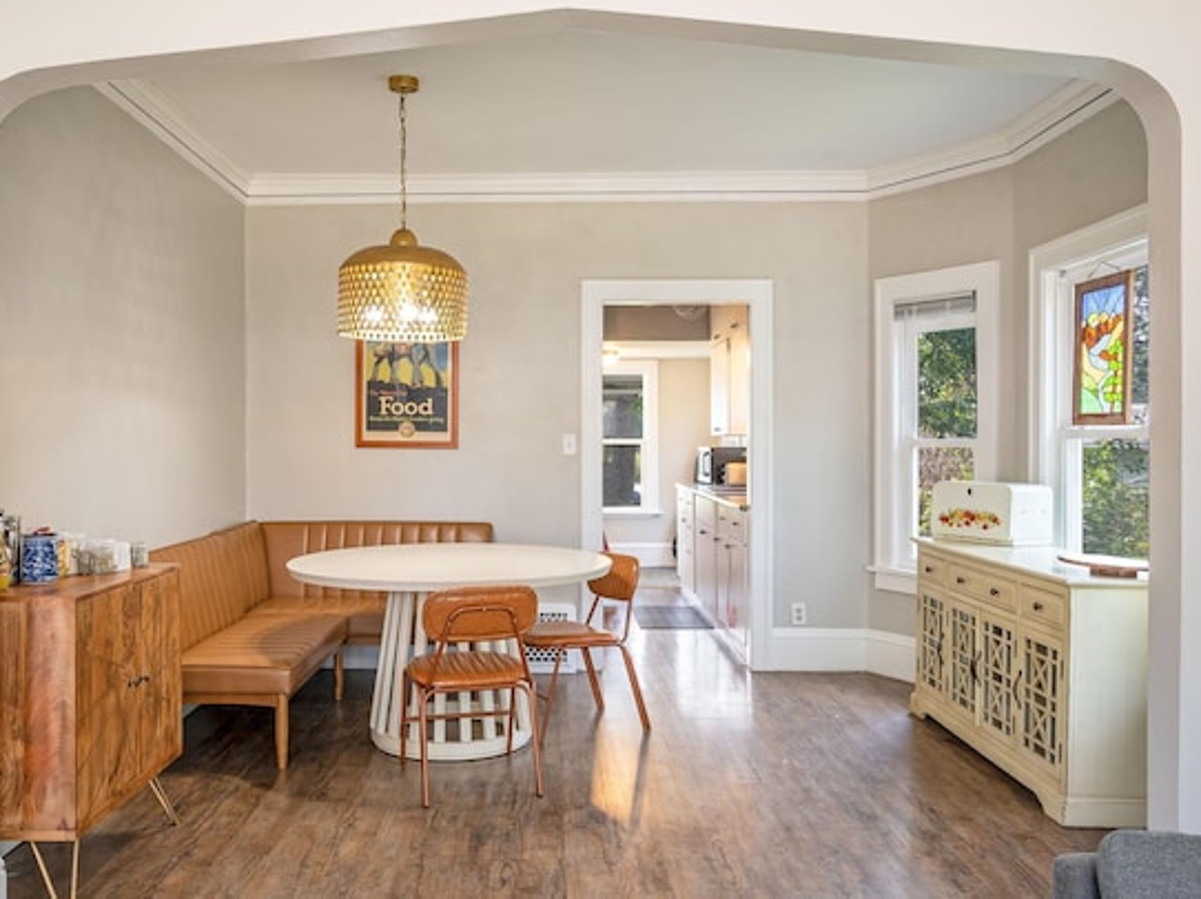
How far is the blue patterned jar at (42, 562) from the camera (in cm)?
243.6
